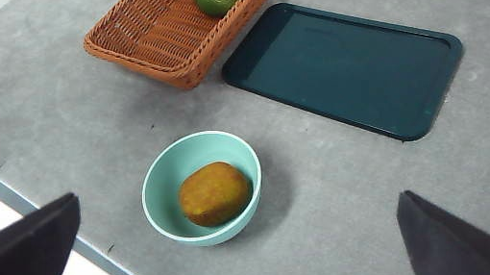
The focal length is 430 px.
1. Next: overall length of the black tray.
270 mm.
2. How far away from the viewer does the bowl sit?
439 mm.
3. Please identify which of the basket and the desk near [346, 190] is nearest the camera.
The desk.
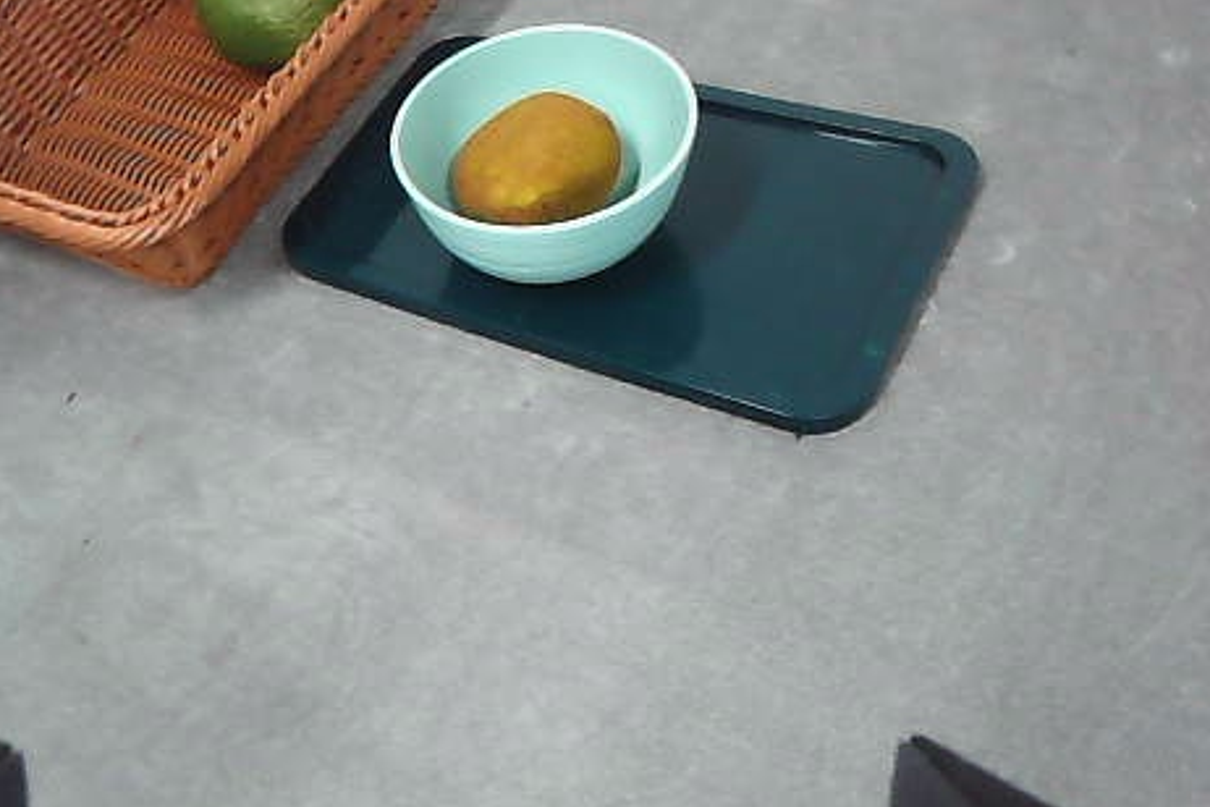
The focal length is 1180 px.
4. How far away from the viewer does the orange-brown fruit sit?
463 mm.
